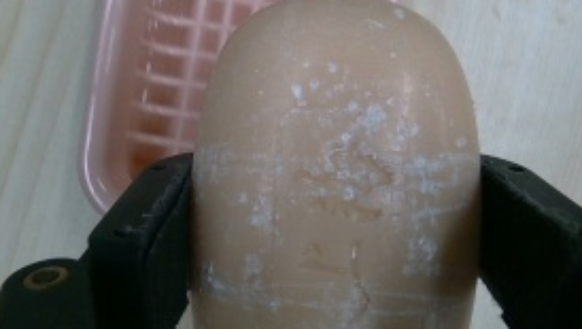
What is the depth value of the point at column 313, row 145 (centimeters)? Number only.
7.5
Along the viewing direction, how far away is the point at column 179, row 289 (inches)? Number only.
3.2
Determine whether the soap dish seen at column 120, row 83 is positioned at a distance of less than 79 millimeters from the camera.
No.
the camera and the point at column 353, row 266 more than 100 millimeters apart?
No.
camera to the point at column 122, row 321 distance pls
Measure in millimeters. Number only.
69
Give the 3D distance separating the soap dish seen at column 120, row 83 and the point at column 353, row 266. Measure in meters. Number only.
0.099
